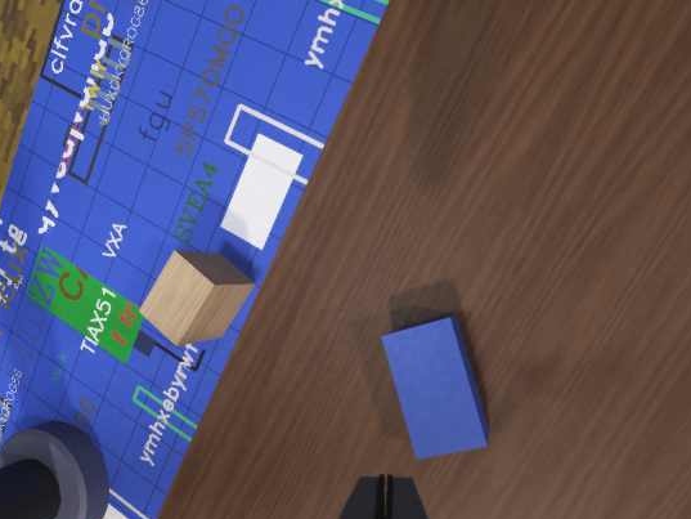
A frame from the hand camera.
Q: In this wrist-cam shot, is the block located at <196, 296> on the left or the right side of the fingers?
A) left
B) right
A: A
Q: need to line the fingers up with the block located at <436, 388>, which way, left or right?
A) right
B) left
A: A
Q: State the up/down offset of the point at <573, 188> from the gripper's pointing line in the gripper's frame.
A) up by 0.10 m
B) down by 0.10 m
A: A
Q: In the end effector frame, what up/down move lines me up with the block located at <196, 296>?
A) down by 0.05 m
B) up by 0.05 m
A: B
Q: Follow the gripper's pointing line: does it get within 0.029 m of the point at <458, 278>?
A) Yes
B) No
A: B
Q: need to line the fingers up with the point at <573, 188>, which way, left or right?
A) left
B) right
A: B
